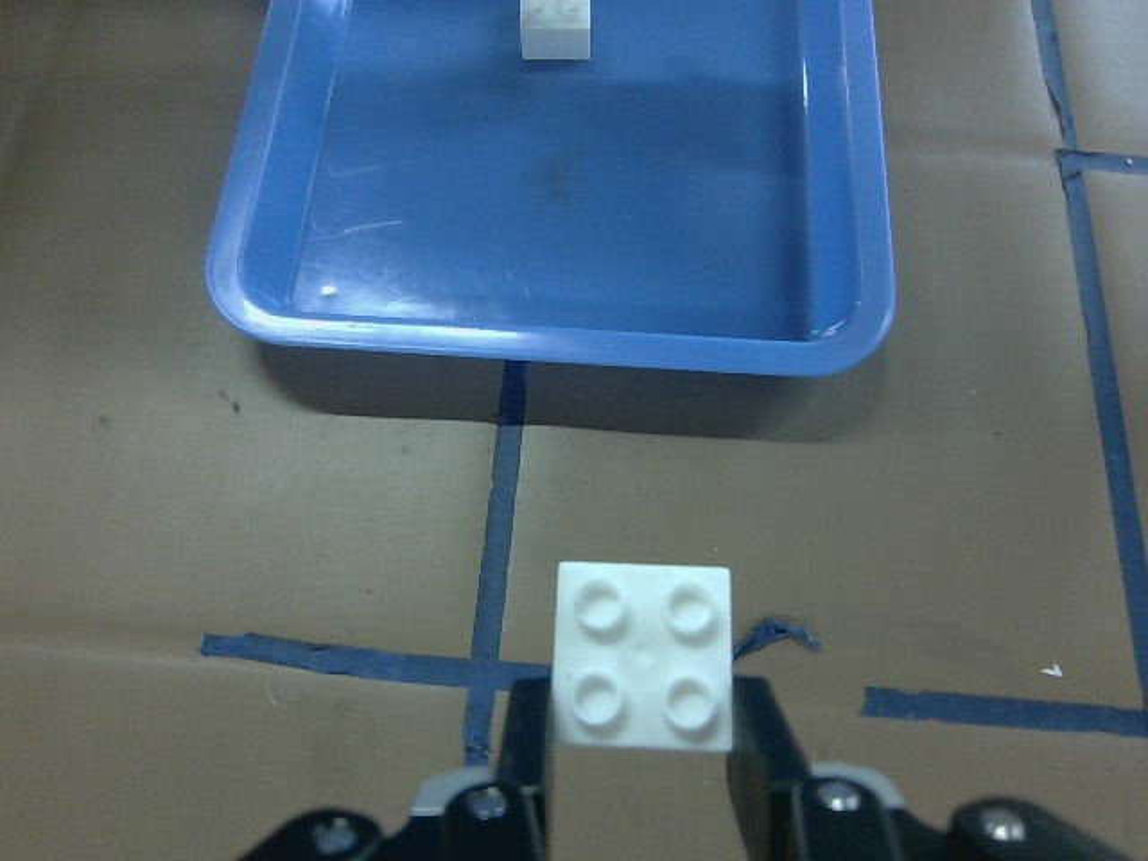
Straight-line distance, the block at (643, 644) to the blue tray at (668, 201): 10 inches.
The picture puts the blue tray at a depth of 14 inches.
The camera sees the block at (643, 644) at a depth of 6 inches.
